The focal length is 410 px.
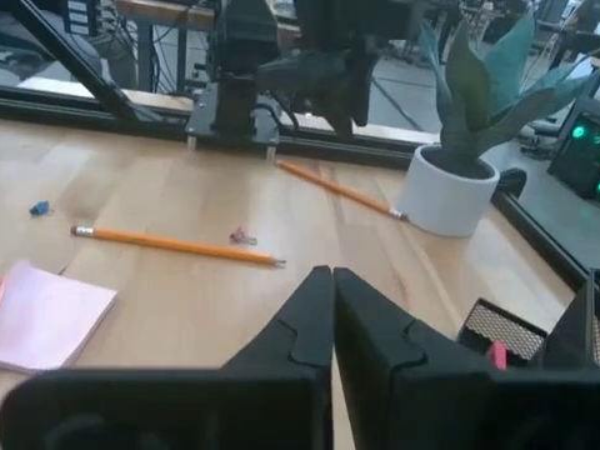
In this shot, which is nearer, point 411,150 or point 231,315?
point 231,315

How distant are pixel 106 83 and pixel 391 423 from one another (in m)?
0.55

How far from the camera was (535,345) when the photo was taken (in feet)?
0.99

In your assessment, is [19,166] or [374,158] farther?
[374,158]

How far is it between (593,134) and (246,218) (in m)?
3.35

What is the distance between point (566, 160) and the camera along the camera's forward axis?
3.11 m

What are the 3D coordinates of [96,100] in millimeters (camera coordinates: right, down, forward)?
(-283, -173, 558)

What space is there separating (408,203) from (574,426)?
45.6cm

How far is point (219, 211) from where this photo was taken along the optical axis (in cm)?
42.6

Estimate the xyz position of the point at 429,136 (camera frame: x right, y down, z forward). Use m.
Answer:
(0.233, -0.159, 0.731)

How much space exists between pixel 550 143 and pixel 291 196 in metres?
3.73

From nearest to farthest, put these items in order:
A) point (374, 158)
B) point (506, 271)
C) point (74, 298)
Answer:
1. point (74, 298)
2. point (506, 271)
3. point (374, 158)

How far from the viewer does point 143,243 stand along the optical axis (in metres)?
0.36

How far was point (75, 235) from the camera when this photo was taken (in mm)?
353

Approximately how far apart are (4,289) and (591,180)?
11.450ft

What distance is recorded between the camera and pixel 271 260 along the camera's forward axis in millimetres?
368

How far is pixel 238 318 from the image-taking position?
1.010 feet

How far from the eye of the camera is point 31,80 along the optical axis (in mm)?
609

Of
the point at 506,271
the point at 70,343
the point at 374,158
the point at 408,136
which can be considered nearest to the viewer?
the point at 70,343

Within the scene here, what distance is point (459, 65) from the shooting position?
1.304 ft

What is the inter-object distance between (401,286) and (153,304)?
0.22 m

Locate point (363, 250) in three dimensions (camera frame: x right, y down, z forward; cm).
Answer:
(6.4, 2.6, 41.2)

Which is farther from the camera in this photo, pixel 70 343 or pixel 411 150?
pixel 411 150
